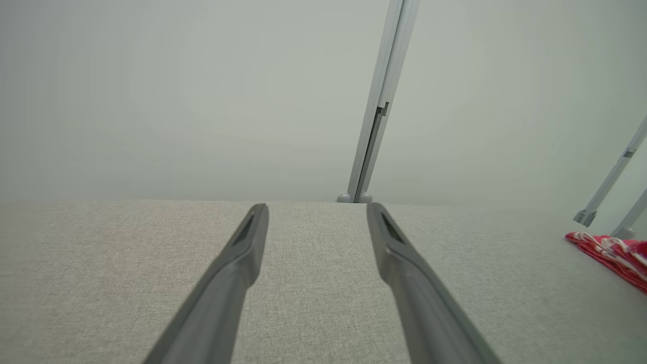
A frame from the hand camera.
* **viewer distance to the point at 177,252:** 0.252 meters
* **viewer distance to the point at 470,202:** 0.850 meters
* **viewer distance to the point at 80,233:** 0.260 meters
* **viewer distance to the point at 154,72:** 0.491 meters
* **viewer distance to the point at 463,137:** 0.722 meters
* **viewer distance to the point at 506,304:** 0.247 meters
